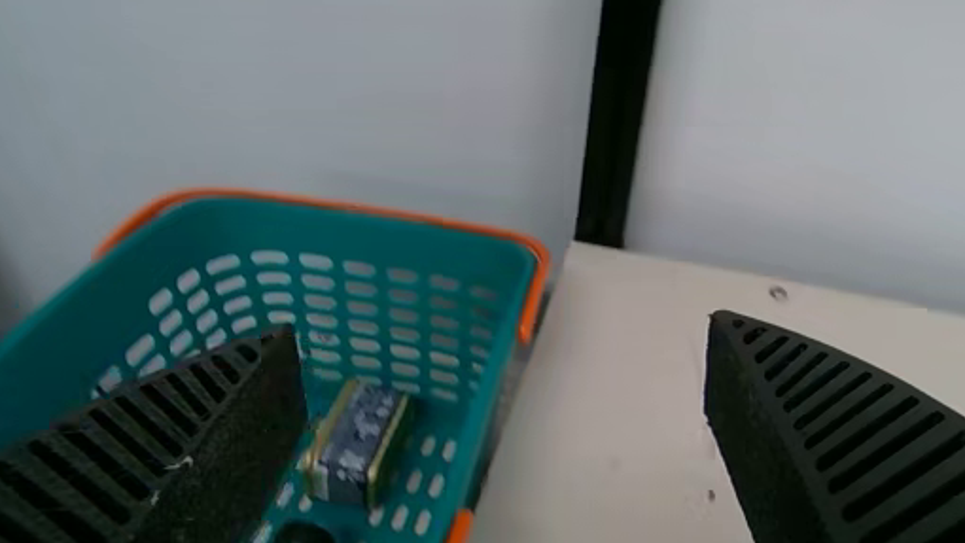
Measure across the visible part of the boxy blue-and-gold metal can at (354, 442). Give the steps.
Physical size: about 9.9 cm
Opposite edges: (331, 502), (379, 383)
Apparent size = sqrt((379 - 331)^2 + (502 - 383)^2) = 128 px
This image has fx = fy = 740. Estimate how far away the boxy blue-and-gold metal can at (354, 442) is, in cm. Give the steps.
Distance from the camera = focal length * physical size / apparent size = 740 * 9.9 / 128 = 57.2 cm
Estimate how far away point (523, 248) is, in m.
0.51
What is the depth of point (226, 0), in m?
0.61
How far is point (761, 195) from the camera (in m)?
0.61
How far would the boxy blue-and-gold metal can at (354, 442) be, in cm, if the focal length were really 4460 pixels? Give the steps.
Distance from the camera = focal length * physical size / apparent size = 4460 * 9.9 / 128 = 345.0 cm
